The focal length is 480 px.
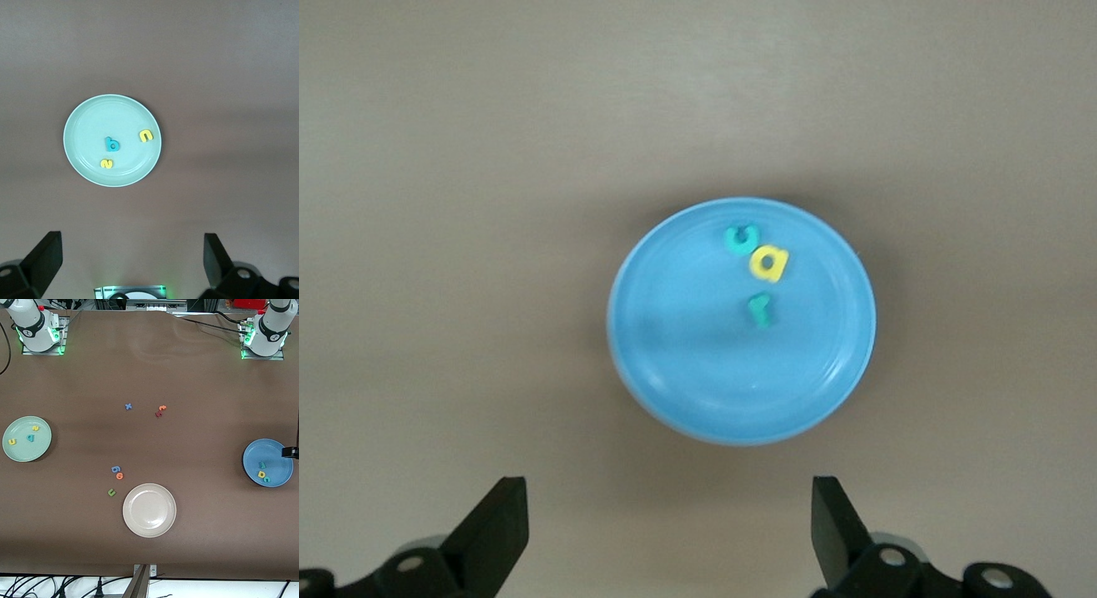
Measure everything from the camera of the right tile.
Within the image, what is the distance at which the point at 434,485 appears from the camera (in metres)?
0.45

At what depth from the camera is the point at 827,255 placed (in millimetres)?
348

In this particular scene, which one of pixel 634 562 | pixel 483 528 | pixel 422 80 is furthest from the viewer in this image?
pixel 634 562

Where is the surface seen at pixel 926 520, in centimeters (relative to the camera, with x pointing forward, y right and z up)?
(43.5, 20.4, -19.7)

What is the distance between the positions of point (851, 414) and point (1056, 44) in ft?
0.97

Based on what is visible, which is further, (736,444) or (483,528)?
(736,444)

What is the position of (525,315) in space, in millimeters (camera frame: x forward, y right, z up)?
(389, -143, -9)

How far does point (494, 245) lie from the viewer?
1.220 feet

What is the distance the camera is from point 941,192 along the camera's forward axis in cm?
34.2

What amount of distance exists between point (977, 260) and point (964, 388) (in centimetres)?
10.9

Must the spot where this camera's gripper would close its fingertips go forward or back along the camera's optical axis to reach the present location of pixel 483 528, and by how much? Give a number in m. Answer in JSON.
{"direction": "back", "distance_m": 0.044}

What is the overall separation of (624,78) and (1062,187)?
1.032ft

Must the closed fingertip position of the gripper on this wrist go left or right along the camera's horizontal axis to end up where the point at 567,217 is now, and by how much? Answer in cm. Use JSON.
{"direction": "left", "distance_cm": 9.0}

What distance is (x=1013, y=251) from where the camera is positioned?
0.35 meters

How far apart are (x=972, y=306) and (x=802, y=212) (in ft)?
0.52

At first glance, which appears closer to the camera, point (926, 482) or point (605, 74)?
point (605, 74)

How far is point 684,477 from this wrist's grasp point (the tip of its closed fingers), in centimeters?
28.4

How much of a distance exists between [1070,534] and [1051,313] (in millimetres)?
219

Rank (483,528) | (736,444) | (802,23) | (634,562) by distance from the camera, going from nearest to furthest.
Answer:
(483,528)
(802,23)
(736,444)
(634,562)

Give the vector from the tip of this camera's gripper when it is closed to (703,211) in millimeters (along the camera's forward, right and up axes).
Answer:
(173, 12, 127)

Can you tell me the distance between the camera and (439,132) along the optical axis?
0.35m

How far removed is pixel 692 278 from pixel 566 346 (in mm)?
120

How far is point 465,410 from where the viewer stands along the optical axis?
422 millimetres

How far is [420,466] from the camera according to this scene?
0.44 meters

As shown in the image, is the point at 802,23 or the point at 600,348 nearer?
the point at 802,23

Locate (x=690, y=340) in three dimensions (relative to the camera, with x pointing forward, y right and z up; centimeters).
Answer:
(38.5, -0.9, -2.9)

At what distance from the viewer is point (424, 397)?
420 mm
